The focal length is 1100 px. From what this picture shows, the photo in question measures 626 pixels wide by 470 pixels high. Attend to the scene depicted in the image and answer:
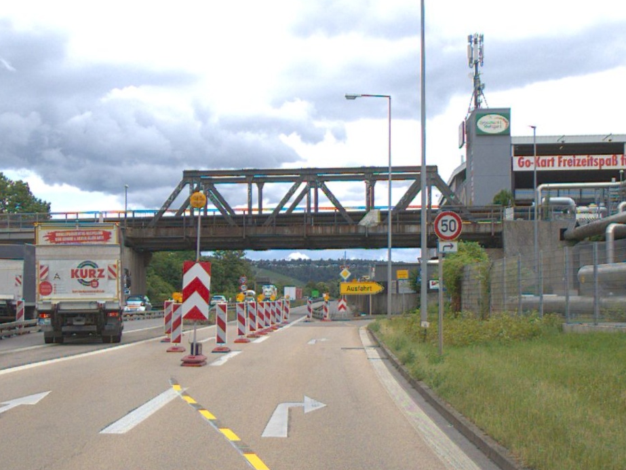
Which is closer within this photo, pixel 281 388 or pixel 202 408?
pixel 202 408

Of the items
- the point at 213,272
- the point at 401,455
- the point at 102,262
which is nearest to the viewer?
the point at 401,455

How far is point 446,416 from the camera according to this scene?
46.5 ft

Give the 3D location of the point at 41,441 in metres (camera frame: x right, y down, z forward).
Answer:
(-2.84, 2.05, 11.32)

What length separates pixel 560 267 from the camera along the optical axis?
34.8 meters

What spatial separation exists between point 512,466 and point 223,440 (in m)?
3.32

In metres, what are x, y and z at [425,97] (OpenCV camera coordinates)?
(3.51, -4.08, 34.52)

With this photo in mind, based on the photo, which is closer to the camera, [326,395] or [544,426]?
[544,426]

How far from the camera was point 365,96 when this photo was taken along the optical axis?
187ft

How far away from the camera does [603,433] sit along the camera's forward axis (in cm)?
1043

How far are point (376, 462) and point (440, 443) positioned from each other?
1.63m

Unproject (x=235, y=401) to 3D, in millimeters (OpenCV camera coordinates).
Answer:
(-1127, 2311, 15814)

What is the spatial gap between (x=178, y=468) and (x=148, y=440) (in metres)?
1.90

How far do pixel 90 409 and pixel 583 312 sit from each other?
21.3 metres

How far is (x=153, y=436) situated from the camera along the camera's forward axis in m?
11.8

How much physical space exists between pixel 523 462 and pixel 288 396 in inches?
297

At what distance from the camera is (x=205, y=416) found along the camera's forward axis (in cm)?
1386

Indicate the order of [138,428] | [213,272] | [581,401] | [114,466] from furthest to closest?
[213,272]
[581,401]
[138,428]
[114,466]

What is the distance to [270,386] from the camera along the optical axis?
18624mm

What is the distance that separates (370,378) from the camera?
812 inches

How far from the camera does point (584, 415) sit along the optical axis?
38.6ft

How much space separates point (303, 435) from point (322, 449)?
1082 millimetres

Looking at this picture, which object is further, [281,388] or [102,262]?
[102,262]
